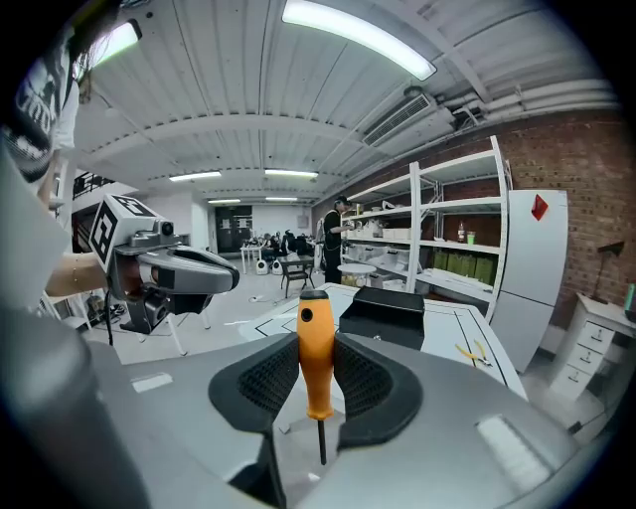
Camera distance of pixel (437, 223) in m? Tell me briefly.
The camera is 1.81 meters from pixel (437, 223).

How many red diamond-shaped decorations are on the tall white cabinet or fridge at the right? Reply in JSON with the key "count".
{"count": 1}

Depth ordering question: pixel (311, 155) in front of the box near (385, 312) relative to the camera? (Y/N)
N

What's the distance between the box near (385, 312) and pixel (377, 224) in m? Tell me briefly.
Somewhere around 2.32 meters.

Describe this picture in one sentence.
A wide-angle view of a bright workshop shows a gripper holding a tool near a white table, with white shelves, a brick wall and people in the background.

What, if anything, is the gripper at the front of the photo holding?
It is holding an orange-handled screwdriver.

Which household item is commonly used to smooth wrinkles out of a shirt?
A clothes iron

